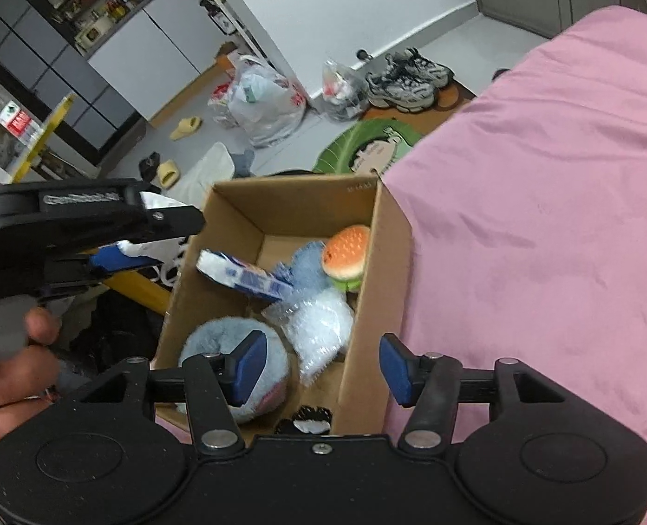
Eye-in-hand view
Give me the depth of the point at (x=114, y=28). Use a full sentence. In camera coordinates, the point at (x=114, y=28) has a depth of 147 centimetres.
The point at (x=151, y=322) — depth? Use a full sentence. Looking through the camera, the point at (x=151, y=322) is about 95 centimetres away.
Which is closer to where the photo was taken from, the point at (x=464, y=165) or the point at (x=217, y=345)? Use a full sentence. Measured from the camera, the closer of the point at (x=464, y=165) and the point at (x=217, y=345) is the point at (x=217, y=345).
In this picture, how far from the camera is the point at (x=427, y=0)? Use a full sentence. The point at (x=427, y=0) lies at roughly 104 centimetres from the camera.
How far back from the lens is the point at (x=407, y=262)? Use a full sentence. From the lens, the point at (x=407, y=262) is about 27 centimetres away.
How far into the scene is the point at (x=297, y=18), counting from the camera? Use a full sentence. The point at (x=297, y=18) sits 96 centimetres from the camera.
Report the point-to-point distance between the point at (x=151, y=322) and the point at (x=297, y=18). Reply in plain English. Straight-line distance, the point at (x=151, y=322) to the point at (x=297, y=18): 109 centimetres.
